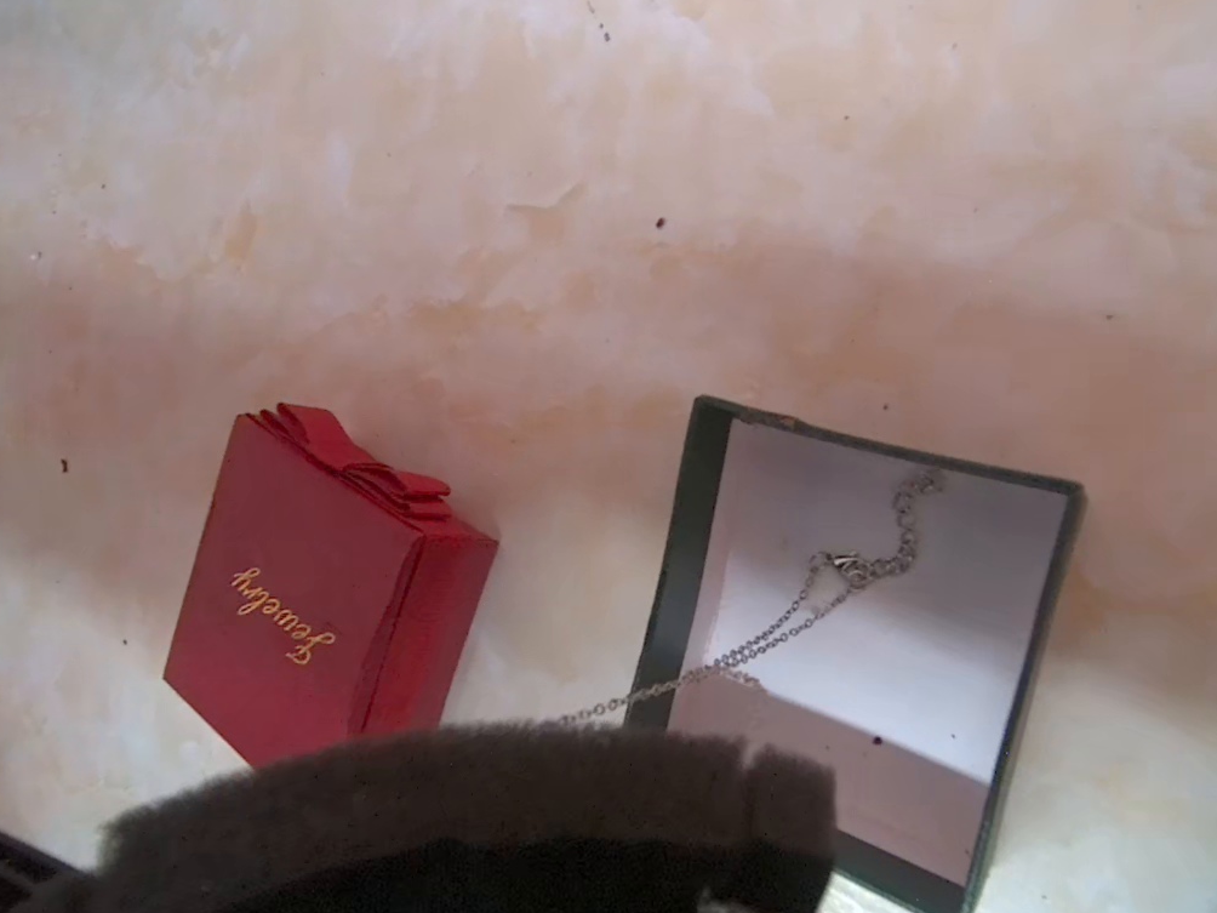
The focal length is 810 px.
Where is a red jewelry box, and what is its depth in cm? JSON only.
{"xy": [333, 585], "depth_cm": 22.0}
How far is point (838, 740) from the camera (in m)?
0.193
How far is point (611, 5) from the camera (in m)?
0.226
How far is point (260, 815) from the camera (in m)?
0.068
